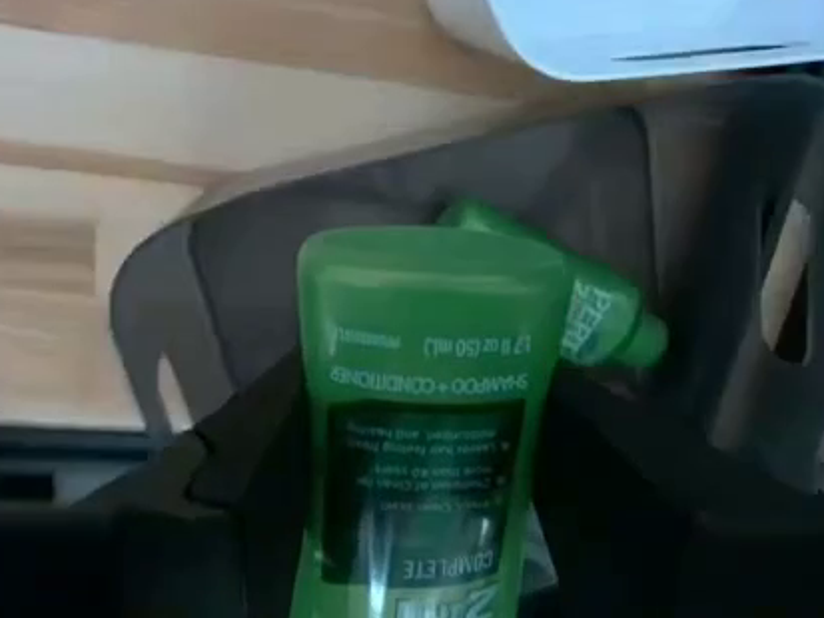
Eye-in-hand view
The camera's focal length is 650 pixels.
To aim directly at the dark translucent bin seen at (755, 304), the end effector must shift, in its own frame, down.
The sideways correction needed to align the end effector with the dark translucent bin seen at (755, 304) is 0.142 metres to the right.
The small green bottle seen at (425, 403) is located 0.031 metres from the end effector's fingertips.
